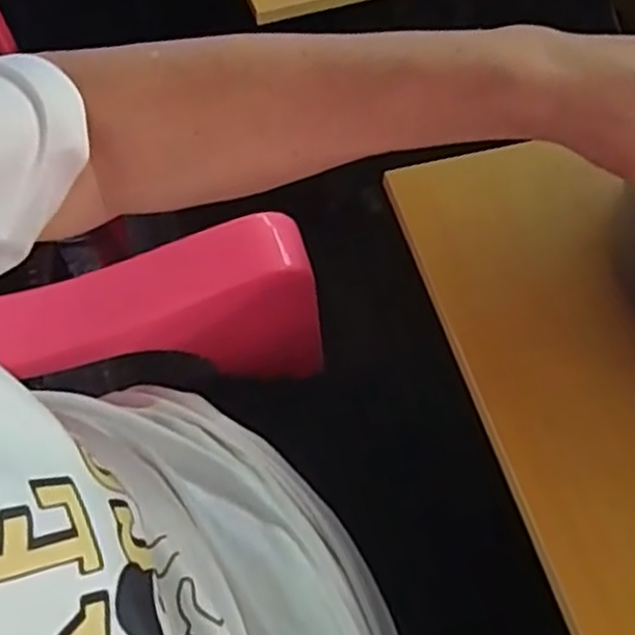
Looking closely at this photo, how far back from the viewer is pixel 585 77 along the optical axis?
294 millimetres

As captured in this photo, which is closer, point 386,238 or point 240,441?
point 240,441

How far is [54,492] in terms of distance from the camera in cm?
25.2

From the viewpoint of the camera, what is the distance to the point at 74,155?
317mm

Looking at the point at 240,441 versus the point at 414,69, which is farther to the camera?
the point at 240,441

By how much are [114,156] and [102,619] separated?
0.597 ft

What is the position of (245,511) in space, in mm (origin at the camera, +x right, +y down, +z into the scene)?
(-38, 95, 400)

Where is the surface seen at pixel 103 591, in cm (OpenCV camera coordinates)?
(-6.9, 8.6, 25.2)

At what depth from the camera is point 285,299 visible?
1.657 feet

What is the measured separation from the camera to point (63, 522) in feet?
0.813

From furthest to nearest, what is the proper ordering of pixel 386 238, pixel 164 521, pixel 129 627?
pixel 386 238 > pixel 164 521 > pixel 129 627

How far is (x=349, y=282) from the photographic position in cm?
103.2

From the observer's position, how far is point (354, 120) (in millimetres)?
315

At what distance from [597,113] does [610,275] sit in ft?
0.423

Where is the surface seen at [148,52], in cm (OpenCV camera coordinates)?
(-7.6, -12.0, 32.8)

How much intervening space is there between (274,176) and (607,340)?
186 millimetres

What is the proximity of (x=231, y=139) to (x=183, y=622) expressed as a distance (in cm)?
19.9

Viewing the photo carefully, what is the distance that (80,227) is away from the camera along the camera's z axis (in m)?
0.366

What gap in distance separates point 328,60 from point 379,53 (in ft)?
0.069

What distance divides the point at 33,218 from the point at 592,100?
0.749 ft

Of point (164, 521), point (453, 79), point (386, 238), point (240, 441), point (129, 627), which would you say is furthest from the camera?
point (386, 238)

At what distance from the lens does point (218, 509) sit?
0.393 m
